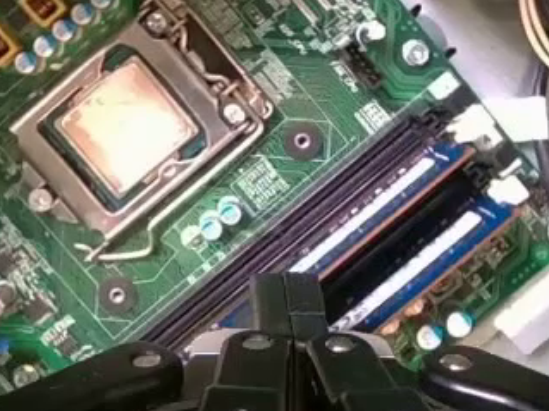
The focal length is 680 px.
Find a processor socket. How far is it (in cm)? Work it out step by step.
Pixel: (162, 107)
Edge pixels: (56, 196), (224, 49)
Size in pixels = sqrt((224 - 56)^2 + (196 - 49)^2) = 223 px
True size ≈ 6.7 cm
Depth = focal length * true size / size in pixels = 680 * 6.7 / 223 = 20.4 cm
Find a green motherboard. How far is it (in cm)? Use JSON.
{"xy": [97, 45], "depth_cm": 20.2}
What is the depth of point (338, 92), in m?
0.21
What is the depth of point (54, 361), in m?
0.21
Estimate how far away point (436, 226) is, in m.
0.19
